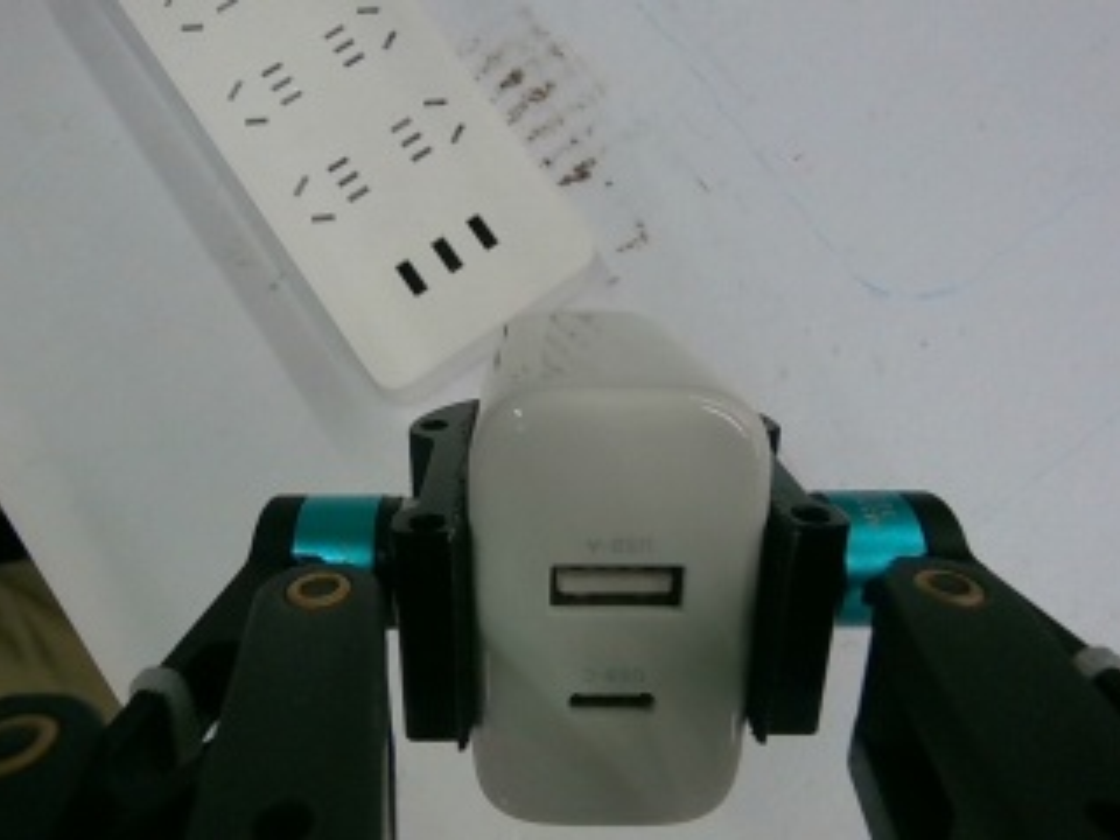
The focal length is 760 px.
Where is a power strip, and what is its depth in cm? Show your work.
Position in the image: (428, 229)
Opposite edges: (255, 203), (456, 63)
Size in pixels = sqrt((456 - 255)**2 + (203 - 63)**2) = 245 px
Physical size ~ 8.3 cm
Depth = focal length * physical size / size in pixels = 760 * 8.3 / 245 = 25.7 cm
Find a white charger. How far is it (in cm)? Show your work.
Position in the image: (617, 481)
Opposite edges: (474, 568), (754, 568)
Size in pixels = 754 - 474 = 280 px
Physical size ~ 2.9 cm
Depth = focal length * physical size / size in pixels = 760 * 2.9 / 280 = 7.9 cm
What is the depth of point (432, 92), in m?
0.258
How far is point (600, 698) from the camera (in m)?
0.083
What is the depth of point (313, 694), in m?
0.057
